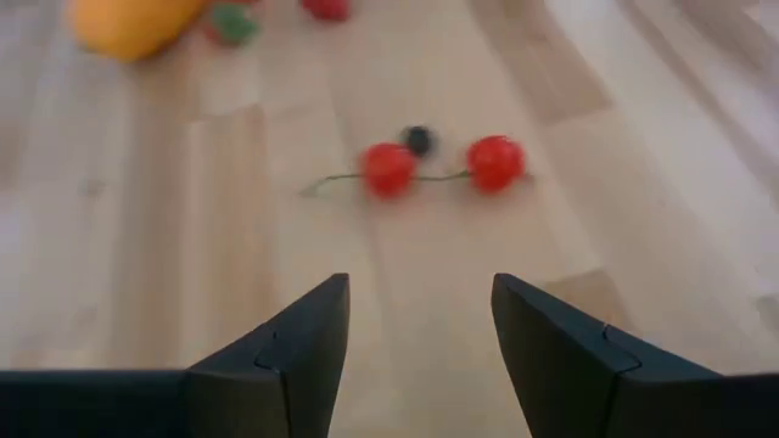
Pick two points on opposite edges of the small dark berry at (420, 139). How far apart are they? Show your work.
Real size: about 1.7 cm
Opposite edges: (406, 127), (431, 150)
Size in pixels = sqrt((431 - 406)^2 + (150 - 127)^2) = 34 px
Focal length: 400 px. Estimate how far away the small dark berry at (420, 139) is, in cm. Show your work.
Distance = focal length * real size / size in pixels = 400 * 1.7 / 34 = 20.0 cm
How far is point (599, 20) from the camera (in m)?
0.224
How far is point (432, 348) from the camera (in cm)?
15.7
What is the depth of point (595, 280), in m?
0.159
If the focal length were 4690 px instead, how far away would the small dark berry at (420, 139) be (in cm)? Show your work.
Distance = focal length * real size / size in pixels = 4690 * 1.7 / 34 = 234.5 cm
